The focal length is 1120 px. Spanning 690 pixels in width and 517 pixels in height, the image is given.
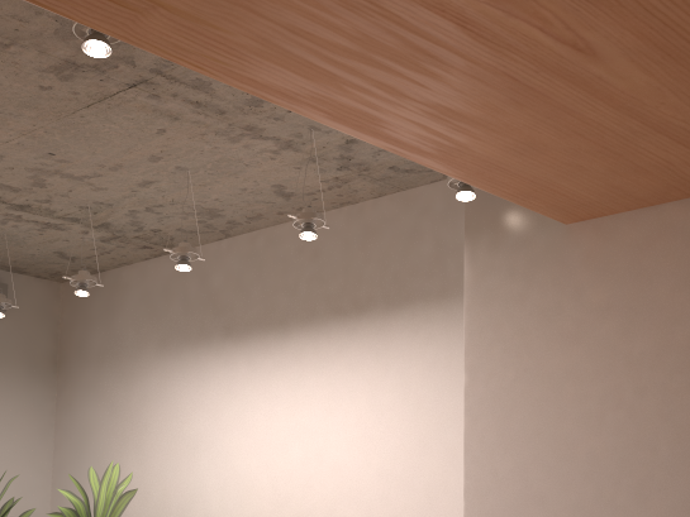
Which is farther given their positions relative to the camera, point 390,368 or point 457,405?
point 390,368

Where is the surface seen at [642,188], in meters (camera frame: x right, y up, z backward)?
(0.94, 0.22, -3.53)

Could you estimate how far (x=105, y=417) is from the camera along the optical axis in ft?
22.8

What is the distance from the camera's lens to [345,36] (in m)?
2.60

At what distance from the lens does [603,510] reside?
3.57 metres

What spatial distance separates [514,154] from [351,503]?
2.59 metres

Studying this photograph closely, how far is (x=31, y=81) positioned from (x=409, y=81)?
83.0 inches

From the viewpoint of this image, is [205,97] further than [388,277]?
No

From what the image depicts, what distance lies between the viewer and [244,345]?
20.2ft

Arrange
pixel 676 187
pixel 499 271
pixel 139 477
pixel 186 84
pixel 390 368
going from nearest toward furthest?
pixel 676 187, pixel 499 271, pixel 186 84, pixel 390 368, pixel 139 477

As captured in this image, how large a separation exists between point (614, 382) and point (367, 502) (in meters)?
1.96

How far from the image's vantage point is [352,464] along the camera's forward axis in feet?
17.7

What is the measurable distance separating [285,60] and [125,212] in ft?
11.3

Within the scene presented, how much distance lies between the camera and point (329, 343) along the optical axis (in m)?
5.68

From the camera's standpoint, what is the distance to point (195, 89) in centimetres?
445

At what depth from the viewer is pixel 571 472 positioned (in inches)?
145

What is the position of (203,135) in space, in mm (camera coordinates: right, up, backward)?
(-597, 512, -4918)

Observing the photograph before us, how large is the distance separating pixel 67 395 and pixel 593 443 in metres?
4.48

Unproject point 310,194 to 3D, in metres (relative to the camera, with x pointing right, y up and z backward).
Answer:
(-0.16, 0.31, -5.62)

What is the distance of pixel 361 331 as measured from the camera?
5.54 meters

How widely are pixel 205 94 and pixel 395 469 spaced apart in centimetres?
193

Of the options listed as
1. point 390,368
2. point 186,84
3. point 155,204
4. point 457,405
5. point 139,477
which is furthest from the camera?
point 139,477
